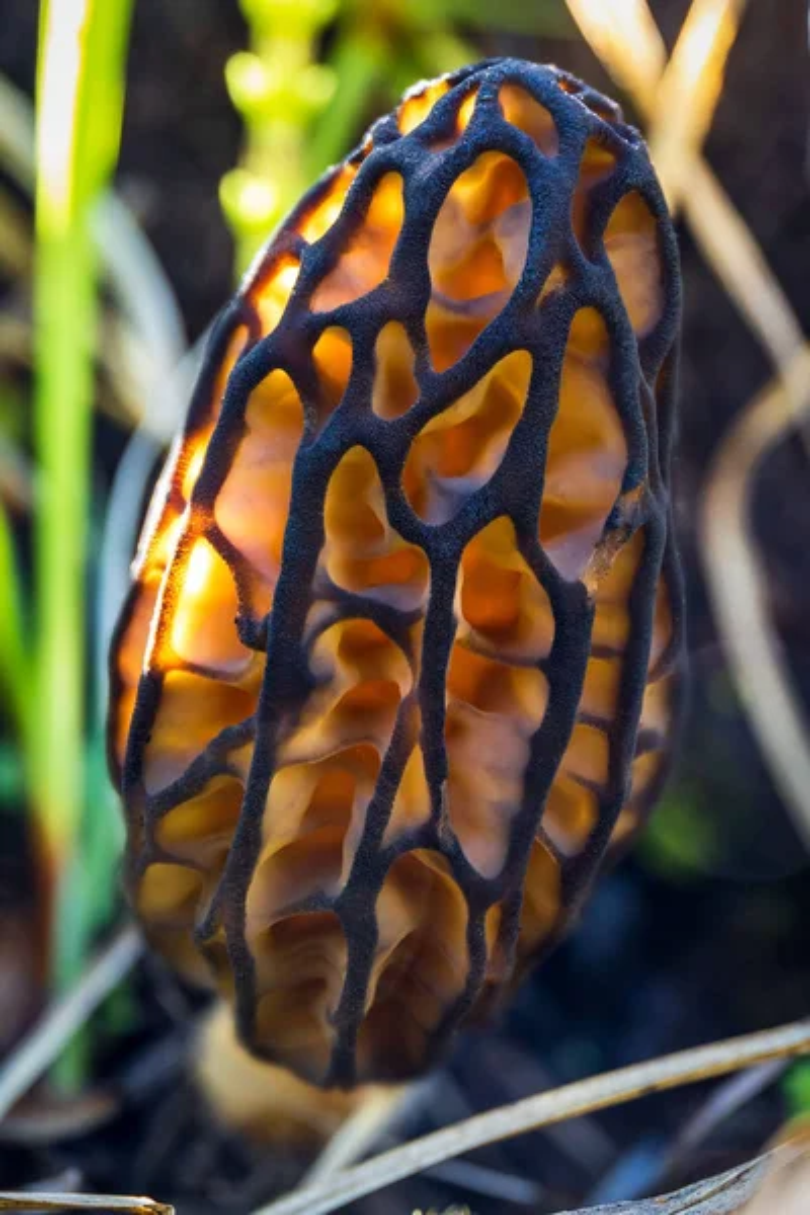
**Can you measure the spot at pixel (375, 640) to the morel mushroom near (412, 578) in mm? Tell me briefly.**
approx 4 millimetres

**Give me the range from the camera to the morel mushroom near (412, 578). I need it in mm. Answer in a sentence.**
I'd say 100 millimetres.

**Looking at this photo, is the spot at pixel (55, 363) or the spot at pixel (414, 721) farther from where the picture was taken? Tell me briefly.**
the spot at pixel (55, 363)

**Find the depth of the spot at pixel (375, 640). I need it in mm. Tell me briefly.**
102 millimetres or so.

